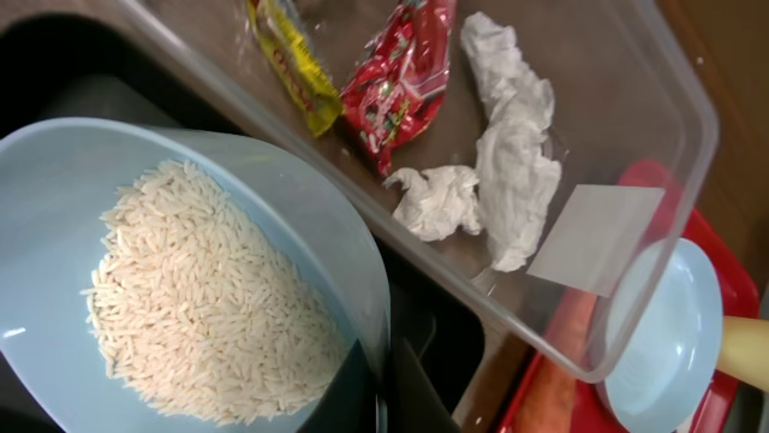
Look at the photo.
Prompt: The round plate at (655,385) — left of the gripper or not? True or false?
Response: false

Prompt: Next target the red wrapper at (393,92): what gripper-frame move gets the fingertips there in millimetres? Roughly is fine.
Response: right: 6, up: 37, forward: 172

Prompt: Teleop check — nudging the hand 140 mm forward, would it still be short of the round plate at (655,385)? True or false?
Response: true

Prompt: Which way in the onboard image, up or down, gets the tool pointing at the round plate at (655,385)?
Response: down

